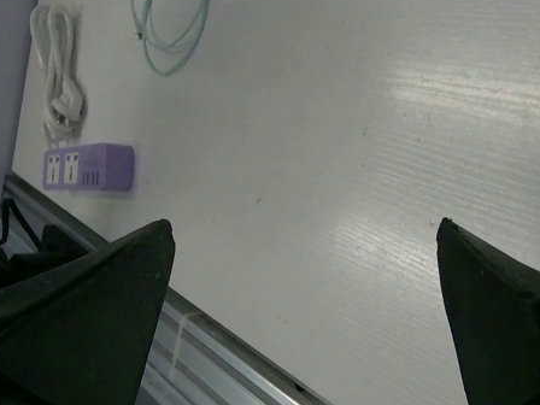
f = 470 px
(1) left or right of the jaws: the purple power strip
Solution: Left, that's it.
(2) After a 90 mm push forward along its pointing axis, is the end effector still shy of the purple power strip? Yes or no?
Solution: yes
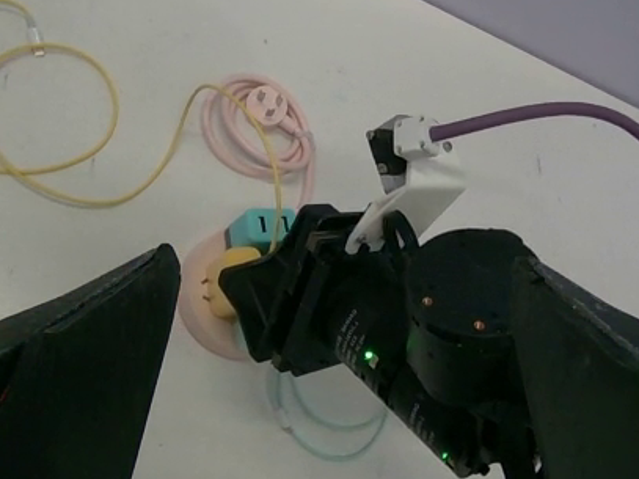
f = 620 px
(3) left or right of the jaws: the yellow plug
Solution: Left, that's it.
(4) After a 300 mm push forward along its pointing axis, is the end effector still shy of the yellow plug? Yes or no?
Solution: no
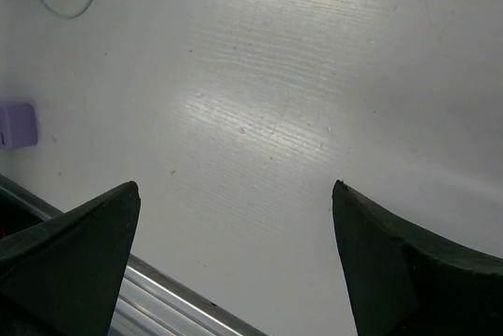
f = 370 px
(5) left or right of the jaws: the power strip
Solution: Left, that's it.
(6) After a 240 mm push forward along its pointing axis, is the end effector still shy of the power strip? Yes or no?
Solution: no
